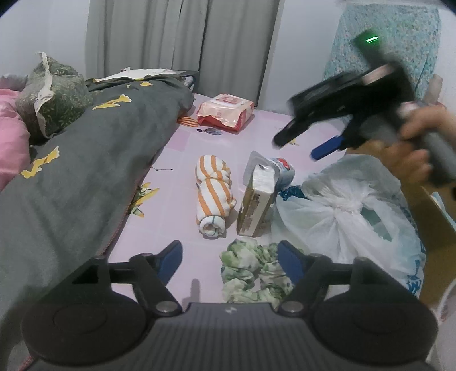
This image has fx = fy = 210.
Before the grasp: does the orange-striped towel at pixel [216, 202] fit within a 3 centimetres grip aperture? No.
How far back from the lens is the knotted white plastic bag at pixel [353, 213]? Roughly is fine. ~0.20 metres.
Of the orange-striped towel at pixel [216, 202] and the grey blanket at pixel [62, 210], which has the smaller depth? The grey blanket.
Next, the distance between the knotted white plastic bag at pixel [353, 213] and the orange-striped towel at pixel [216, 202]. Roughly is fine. ~0.16 metres.
